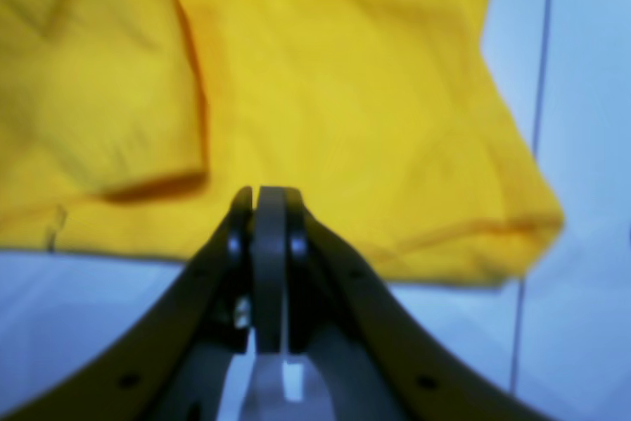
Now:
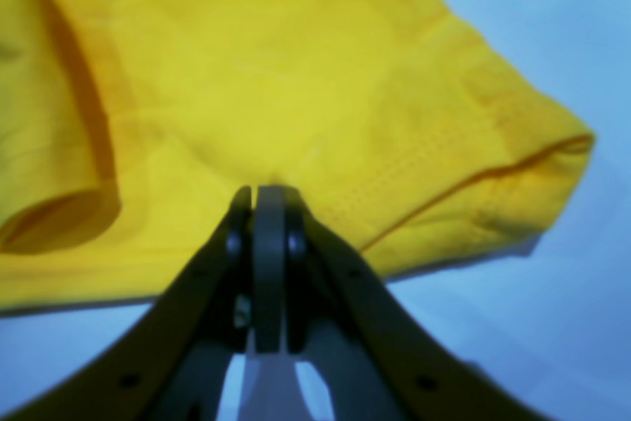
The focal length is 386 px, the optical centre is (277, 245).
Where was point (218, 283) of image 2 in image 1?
on the gripper
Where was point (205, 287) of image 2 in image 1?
on the gripper
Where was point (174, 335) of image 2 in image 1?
on the gripper
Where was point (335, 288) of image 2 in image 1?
on the gripper
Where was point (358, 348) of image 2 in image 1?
on the gripper
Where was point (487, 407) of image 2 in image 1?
on the gripper
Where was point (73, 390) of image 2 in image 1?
on the gripper
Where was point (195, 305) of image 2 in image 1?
on the gripper
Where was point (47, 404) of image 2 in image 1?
on the gripper
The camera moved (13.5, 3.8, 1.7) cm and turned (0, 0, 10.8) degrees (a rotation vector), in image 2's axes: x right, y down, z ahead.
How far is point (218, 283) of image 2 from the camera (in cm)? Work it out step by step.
Match in image 1: it moves with the camera, so can't triangulate
Depth by eye ≈ 8.2 cm
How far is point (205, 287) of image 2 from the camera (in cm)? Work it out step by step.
Match in image 1: it moves with the camera, so can't triangulate
Depth by eye ≈ 7.9 cm
